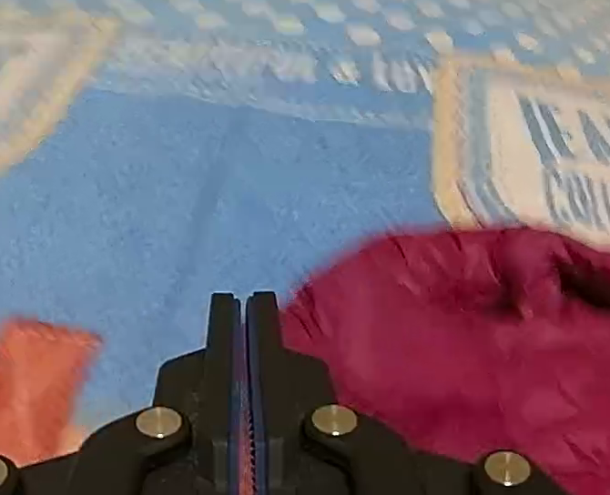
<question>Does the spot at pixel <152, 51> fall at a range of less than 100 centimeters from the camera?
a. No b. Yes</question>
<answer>b</answer>
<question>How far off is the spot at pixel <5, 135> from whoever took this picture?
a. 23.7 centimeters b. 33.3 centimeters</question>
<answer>b</answer>
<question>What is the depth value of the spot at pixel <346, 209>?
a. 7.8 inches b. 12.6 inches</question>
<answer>b</answer>
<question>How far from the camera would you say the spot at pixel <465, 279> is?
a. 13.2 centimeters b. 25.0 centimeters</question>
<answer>b</answer>
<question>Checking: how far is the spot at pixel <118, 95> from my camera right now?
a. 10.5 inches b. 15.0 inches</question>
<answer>b</answer>
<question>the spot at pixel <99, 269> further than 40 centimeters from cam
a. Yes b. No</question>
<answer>b</answer>
